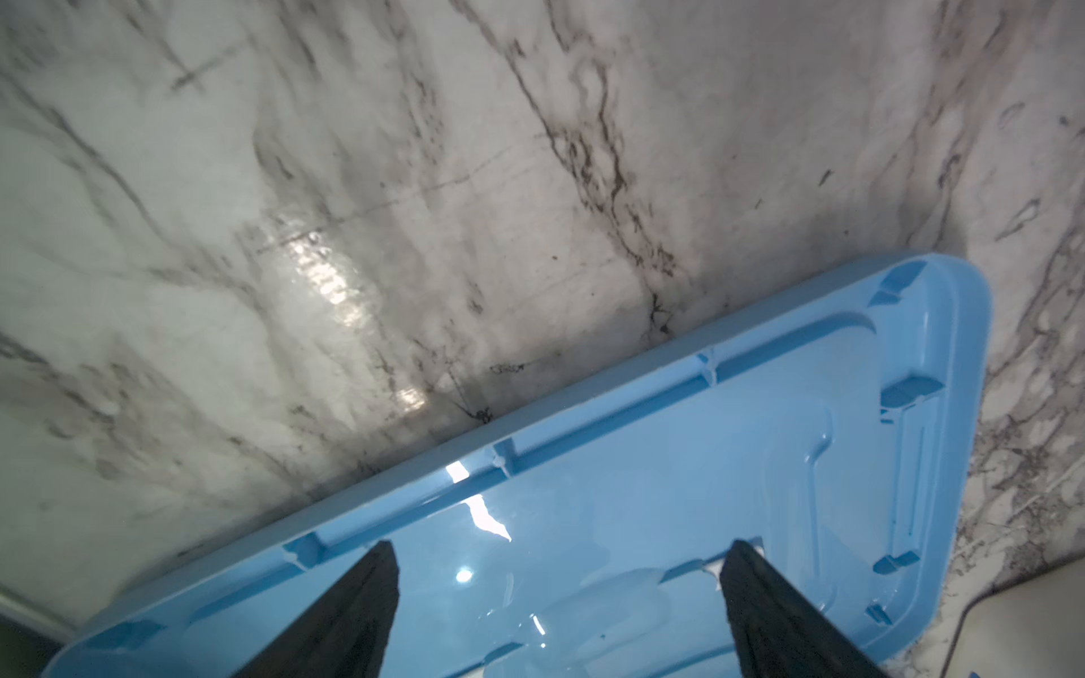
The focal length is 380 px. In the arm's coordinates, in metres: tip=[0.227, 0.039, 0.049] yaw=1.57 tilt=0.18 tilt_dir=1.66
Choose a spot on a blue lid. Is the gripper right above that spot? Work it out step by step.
Blue lid: at (785, 431)
Going straight down, the gripper lands at: (534, 454)
Offset right in the image: about 0.098 m
Offset up in the image: about -0.005 m, after correcting for the viewing angle (in raw pixels, the point is above the landing spot)
Image right, in the arm's axes = (cos(yaw), sin(yaw)) = (cos(1.57), sin(1.57)) = (0.001, 1.000)
Image up, in the arm's axes = (-sin(yaw), cos(yaw)) = (-1.000, 0.001)
Move = offset right * image right + offset up * image up = 0.098 * (0.001, 1.000) + (-0.005) * (-1.000, 0.001) = (0.005, 0.098) m
Goal = tip + move = (0.227, 0.039) + (0.005, 0.098) = (0.232, 0.137) m
Length of the move = sqrt(0.005^2 + 0.098^2) = 0.098 m
Lined up (within 0.02 m)? 0.098 >= 0.02, so no
